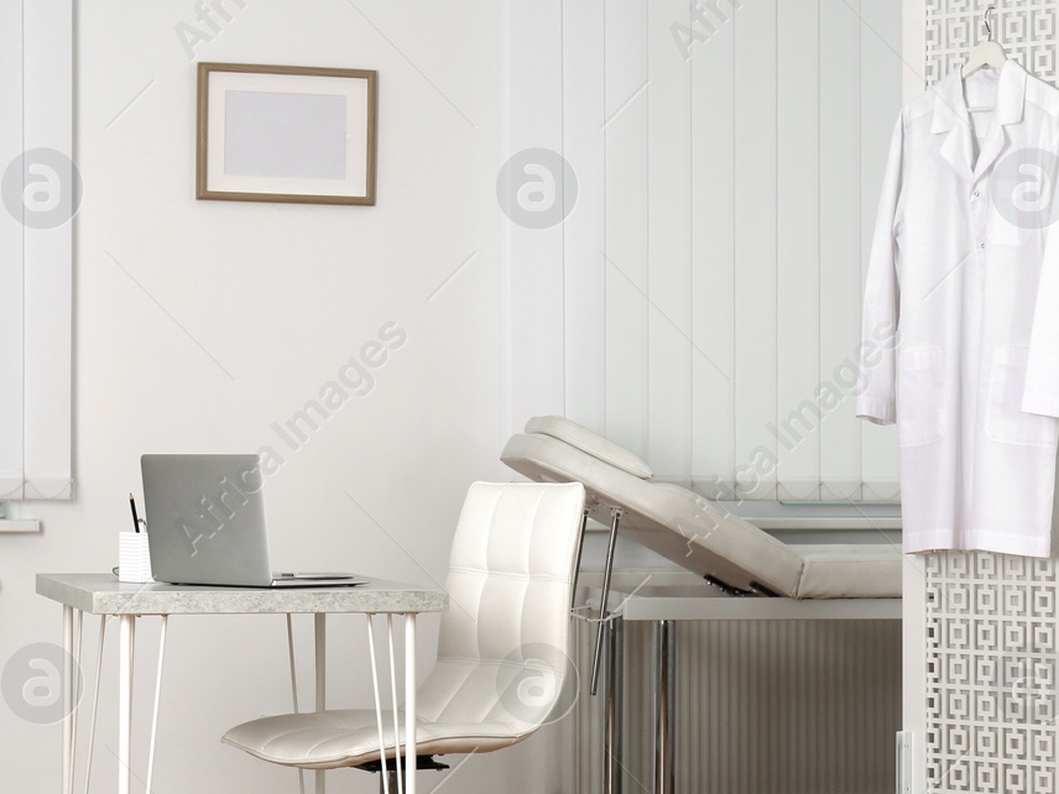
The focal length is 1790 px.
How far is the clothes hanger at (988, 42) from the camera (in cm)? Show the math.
Opposite edges: (994, 6), (965, 78)
Real size ≈ 16.8 cm
Apparent size = √((994 - 965)² + (78 - 6)²) = 78 px
Depth = focal length · real size / apparent size = 1790 · 16.8 / 78 = 385.5 cm
